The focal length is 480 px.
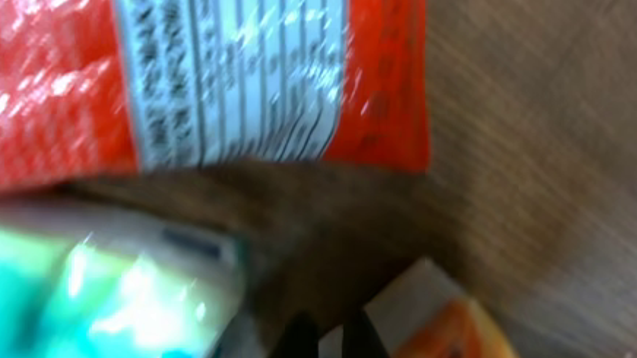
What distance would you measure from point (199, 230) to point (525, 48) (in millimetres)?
91

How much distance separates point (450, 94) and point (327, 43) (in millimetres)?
56

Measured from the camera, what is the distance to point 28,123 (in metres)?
0.063

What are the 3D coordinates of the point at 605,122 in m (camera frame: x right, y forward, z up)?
(0.083, 0.133, 0.016)

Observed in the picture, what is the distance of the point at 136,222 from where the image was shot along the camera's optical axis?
9.1 centimetres

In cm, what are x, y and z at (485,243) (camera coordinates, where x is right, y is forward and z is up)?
(4.7, 13.3, -1.8)

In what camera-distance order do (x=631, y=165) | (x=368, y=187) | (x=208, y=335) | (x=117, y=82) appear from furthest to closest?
(x=631, y=165), (x=368, y=187), (x=208, y=335), (x=117, y=82)

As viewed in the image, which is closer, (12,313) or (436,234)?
(12,313)

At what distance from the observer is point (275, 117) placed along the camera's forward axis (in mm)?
73

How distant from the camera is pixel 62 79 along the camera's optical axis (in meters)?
0.062

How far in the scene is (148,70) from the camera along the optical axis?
0.065 metres

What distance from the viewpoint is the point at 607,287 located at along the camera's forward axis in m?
0.153

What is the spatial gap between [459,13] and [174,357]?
9.6 cm

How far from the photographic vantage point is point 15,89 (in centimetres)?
6.1

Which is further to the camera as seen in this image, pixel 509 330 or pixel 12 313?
pixel 509 330

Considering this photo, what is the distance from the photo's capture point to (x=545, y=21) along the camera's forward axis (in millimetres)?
118

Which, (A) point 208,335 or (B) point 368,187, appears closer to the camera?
(A) point 208,335

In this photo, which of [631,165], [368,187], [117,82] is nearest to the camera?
[117,82]

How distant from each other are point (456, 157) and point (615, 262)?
75mm

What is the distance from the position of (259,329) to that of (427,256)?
1.89 inches

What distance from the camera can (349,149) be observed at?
0.280 feet

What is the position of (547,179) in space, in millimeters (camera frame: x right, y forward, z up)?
(65, 133, 0)

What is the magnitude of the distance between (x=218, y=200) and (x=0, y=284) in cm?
4.5
